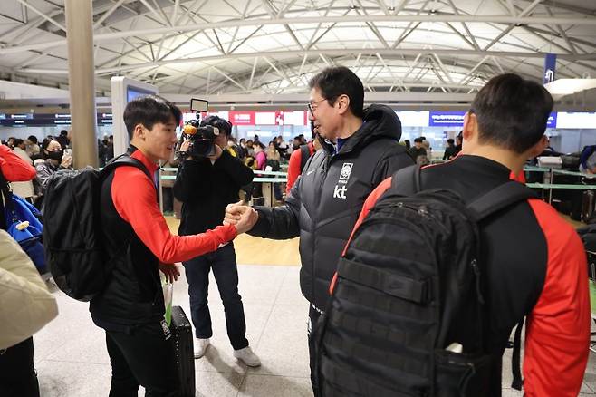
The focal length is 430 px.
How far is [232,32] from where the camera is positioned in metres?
17.7

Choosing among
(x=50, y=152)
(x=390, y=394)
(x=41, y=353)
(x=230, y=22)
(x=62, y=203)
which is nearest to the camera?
(x=390, y=394)

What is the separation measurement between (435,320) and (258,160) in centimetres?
948

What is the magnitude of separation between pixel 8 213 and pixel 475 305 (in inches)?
114

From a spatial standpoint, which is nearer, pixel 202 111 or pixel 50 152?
pixel 202 111

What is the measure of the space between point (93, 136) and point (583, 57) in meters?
16.3

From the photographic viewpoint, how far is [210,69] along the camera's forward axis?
2272cm

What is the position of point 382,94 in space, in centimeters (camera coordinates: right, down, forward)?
(256, -313, 1298)

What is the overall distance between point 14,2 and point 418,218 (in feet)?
47.2

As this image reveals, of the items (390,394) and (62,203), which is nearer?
(390,394)

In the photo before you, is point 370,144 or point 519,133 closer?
point 519,133

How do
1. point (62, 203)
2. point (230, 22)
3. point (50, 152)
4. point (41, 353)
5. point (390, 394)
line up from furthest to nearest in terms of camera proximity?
1. point (230, 22)
2. point (50, 152)
3. point (41, 353)
4. point (62, 203)
5. point (390, 394)

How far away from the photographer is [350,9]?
15.3m

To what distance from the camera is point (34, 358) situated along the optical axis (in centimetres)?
299

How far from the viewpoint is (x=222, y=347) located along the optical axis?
3225 mm

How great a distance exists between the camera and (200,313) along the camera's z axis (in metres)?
3.07

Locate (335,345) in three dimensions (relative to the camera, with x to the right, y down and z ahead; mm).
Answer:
(85, 332, 971)

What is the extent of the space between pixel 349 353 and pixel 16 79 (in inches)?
810

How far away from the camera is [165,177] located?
6.73 metres

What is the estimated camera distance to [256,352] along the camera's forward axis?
317 cm

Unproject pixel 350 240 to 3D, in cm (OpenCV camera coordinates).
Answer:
(13, 10, 102)

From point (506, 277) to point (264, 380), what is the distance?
226 centimetres

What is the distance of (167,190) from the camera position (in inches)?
359
